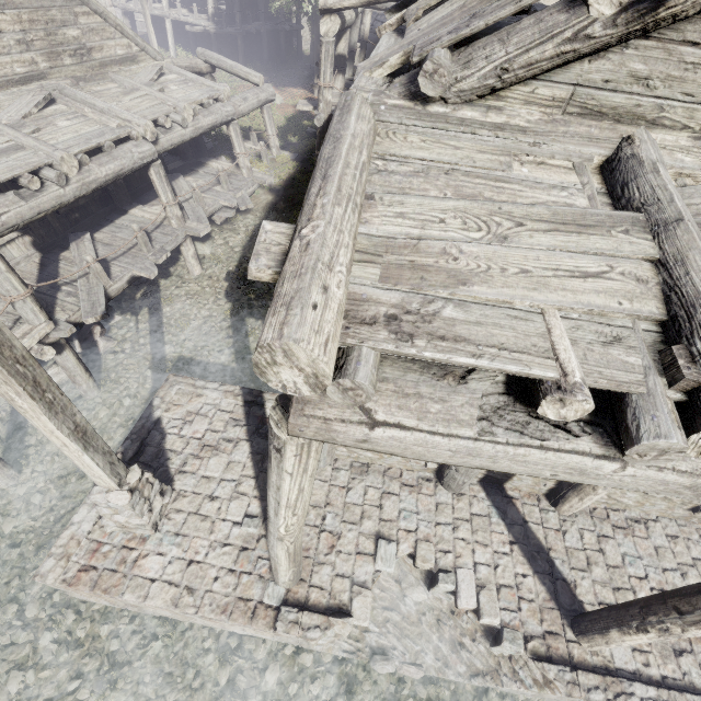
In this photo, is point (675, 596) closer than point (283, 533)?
No

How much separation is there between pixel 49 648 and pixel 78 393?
5.36 meters

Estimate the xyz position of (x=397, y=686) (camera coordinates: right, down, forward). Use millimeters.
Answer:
(762, 5492, 5734)

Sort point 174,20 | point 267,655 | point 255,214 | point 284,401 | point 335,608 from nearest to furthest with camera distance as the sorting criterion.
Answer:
point 284,401, point 335,608, point 267,655, point 255,214, point 174,20

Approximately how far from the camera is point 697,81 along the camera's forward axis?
244 centimetres

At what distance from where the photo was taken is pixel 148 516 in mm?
5469

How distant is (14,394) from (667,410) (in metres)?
5.01

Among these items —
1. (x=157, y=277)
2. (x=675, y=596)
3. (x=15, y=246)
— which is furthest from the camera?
(x=157, y=277)

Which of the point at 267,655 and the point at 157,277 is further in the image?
the point at 157,277

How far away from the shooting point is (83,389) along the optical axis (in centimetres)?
870

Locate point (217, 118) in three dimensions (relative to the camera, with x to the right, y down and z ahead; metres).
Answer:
(-4.19, -7.29, 11.02)

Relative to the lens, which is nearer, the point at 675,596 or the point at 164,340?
the point at 675,596

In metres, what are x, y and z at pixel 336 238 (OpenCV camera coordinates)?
(-0.08, -0.65, 2.02)

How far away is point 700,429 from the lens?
66.6 inches

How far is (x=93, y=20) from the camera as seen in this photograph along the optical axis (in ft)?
29.9

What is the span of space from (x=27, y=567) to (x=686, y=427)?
32.4 feet

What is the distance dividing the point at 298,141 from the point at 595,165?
16551mm

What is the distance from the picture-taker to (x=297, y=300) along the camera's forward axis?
174 cm

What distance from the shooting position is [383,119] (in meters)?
2.77

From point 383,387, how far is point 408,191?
145 centimetres

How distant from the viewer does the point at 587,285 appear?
80.7 inches

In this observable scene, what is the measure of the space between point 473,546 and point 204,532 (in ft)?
15.1

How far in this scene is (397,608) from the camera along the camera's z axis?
621 cm
